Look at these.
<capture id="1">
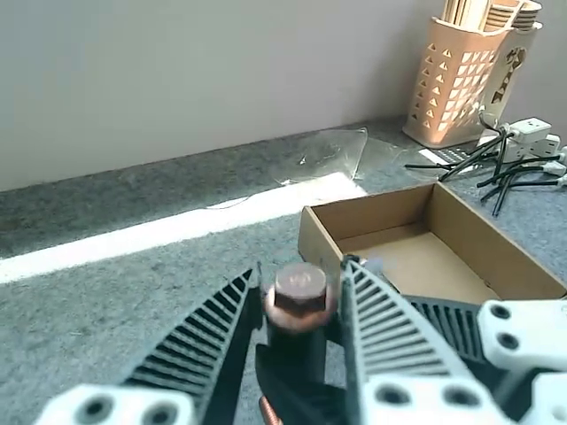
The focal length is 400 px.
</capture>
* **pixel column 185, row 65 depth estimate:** 17.6 inches
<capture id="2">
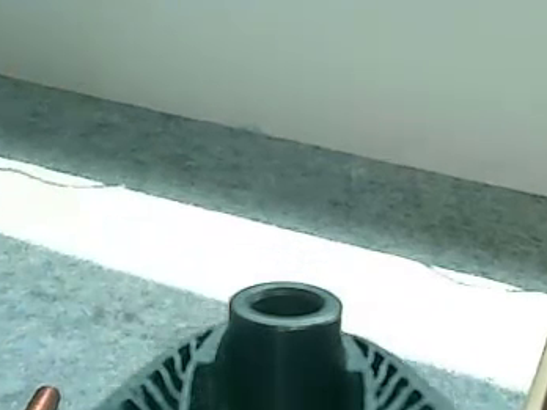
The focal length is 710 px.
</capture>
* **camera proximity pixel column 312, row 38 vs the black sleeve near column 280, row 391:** the black sleeve near column 280, row 391
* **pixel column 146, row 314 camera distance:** 13.0 inches
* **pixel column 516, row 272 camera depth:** 14.9 inches
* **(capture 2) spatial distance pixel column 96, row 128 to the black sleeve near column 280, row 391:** 16.2 inches
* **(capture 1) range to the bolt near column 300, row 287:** 4.6 inches
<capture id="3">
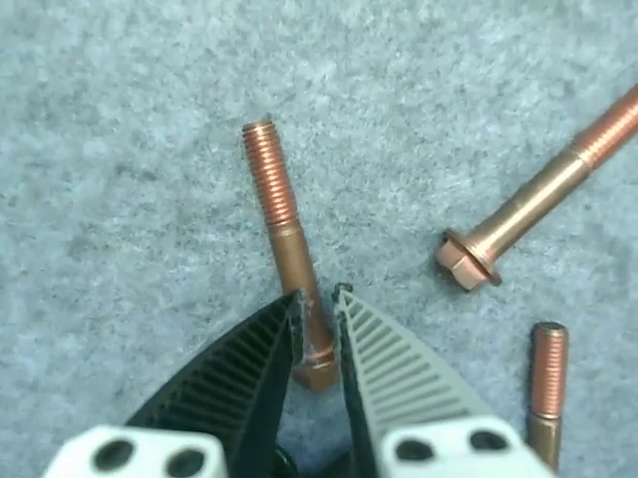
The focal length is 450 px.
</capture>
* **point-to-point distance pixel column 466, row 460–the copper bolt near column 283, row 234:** 2.8 inches
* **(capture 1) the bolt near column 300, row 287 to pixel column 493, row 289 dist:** 12.1 inches
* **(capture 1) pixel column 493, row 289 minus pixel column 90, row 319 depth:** 2.2 inches
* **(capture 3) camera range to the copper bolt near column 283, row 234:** 4.8 inches
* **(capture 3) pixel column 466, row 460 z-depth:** 2.7 inches
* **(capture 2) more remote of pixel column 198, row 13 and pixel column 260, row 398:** pixel column 198, row 13
